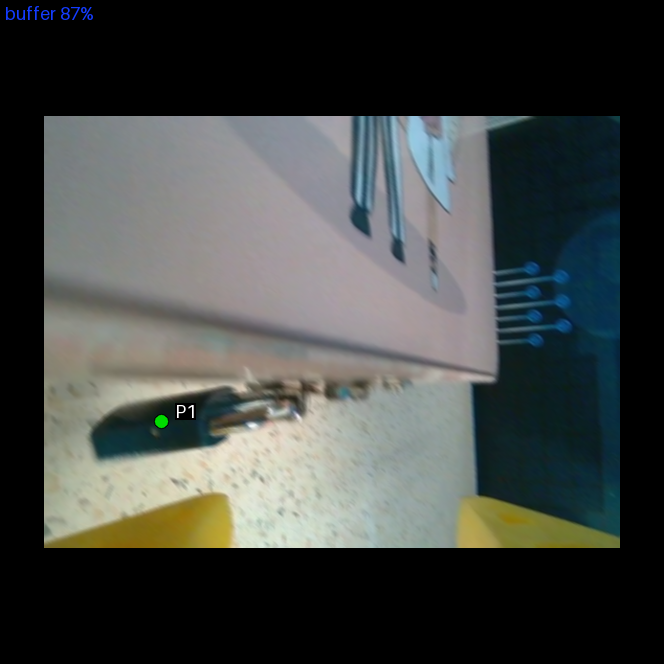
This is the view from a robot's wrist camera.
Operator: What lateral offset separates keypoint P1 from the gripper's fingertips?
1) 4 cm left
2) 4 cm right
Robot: 1) 4 cm left
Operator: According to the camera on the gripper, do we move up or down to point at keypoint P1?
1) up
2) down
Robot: 1) up
